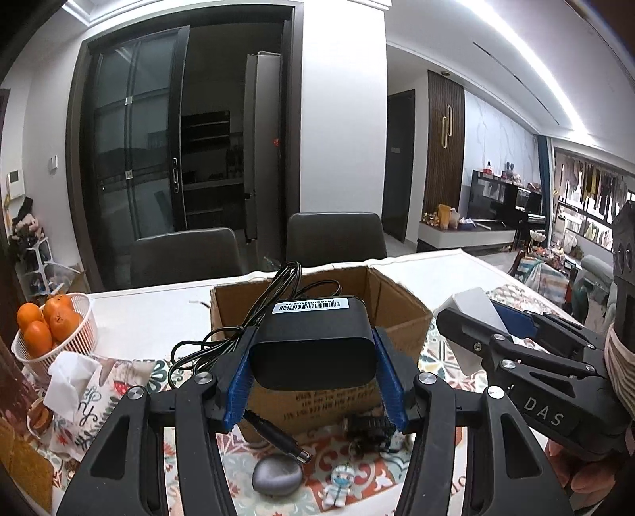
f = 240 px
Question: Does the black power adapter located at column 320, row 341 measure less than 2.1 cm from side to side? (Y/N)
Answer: N

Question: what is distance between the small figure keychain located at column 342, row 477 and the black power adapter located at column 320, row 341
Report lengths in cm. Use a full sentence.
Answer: Between the small figure keychain located at column 342, row 477 and the black power adapter located at column 320, row 341, the distance is 22 cm.

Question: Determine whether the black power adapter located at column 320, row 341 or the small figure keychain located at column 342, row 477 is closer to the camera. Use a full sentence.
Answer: Depth-wise, of the black power adapter located at column 320, row 341 and the small figure keychain located at column 342, row 477, the nearer is the black power adapter.

